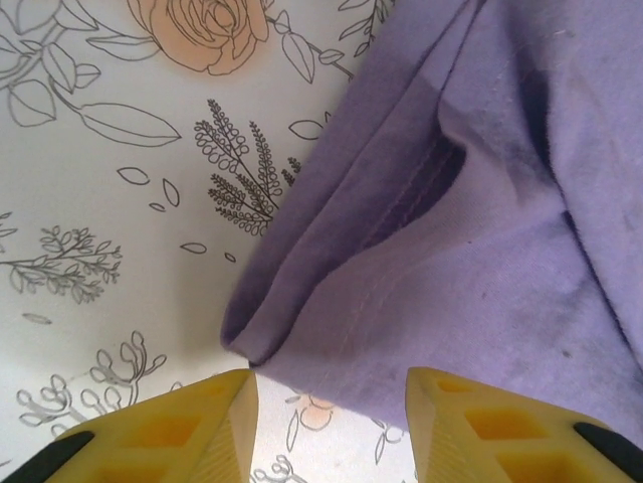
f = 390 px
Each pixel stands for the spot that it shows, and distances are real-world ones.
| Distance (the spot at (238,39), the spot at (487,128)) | 6.9 cm |
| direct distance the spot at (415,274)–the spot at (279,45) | 6.8 cm |
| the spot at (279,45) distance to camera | 9.2 cm |
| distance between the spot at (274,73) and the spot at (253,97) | 0.7 cm |
